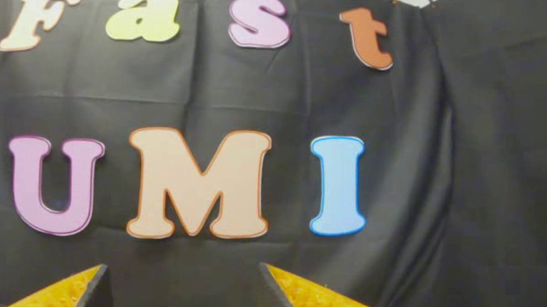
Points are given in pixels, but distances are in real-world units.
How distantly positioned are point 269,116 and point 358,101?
286mm

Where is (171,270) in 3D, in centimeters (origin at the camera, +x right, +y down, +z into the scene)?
(-23.1, 32.9, 64.4)

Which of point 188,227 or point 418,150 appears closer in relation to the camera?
point 188,227

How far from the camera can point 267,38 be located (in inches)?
31.47

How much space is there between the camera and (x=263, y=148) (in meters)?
0.740

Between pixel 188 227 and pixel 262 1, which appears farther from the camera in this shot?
pixel 262 1

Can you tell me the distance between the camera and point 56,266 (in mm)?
566

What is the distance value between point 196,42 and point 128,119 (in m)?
0.305

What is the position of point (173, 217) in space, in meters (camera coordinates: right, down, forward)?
(-0.228, 0.176, 0.664)

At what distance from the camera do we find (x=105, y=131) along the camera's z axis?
2.140ft

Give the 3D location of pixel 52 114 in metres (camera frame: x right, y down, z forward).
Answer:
(-0.564, -0.123, 0.623)

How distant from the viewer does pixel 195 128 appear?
2.307 ft

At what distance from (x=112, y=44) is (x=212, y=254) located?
69.5 cm

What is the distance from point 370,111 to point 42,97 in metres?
0.931

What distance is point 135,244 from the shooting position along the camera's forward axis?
2.075 ft

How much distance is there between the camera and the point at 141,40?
71.0 cm

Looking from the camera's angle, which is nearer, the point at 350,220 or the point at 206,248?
the point at 206,248

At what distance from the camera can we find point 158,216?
0.650m

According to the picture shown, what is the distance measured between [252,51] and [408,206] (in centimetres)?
68.2

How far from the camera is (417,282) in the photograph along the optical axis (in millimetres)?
851

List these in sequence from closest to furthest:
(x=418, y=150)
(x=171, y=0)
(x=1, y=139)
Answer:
(x=1, y=139), (x=171, y=0), (x=418, y=150)

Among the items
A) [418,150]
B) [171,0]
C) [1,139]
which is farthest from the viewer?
[418,150]

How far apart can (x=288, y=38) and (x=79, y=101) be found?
0.616m
